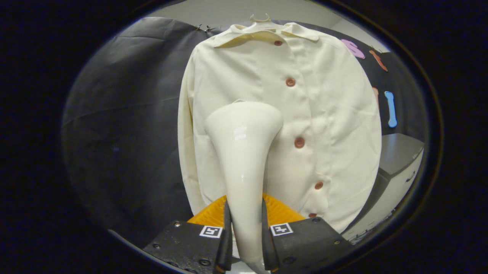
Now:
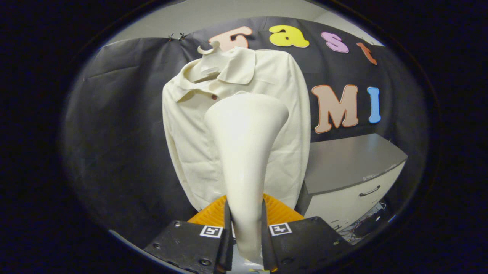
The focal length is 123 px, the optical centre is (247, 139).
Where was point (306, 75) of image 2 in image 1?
hidden
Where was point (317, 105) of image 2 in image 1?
hidden
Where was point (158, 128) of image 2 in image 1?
[164, 107]
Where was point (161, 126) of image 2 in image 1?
[168, 106]
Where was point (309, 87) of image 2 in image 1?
hidden
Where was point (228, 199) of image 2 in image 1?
on the gripper
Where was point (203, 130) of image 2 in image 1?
[254, 73]
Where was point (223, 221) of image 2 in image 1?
on the gripper
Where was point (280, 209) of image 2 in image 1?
on the gripper
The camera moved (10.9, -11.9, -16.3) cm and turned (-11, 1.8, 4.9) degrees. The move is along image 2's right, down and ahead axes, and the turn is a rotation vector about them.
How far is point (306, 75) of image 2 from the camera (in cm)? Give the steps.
Match in image 1: hidden, so can't triangulate
Estimated depth ≈ 53.3 cm
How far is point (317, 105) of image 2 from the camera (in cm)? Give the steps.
Match in image 1: hidden, so can't triangulate
Estimated depth ≈ 58.6 cm
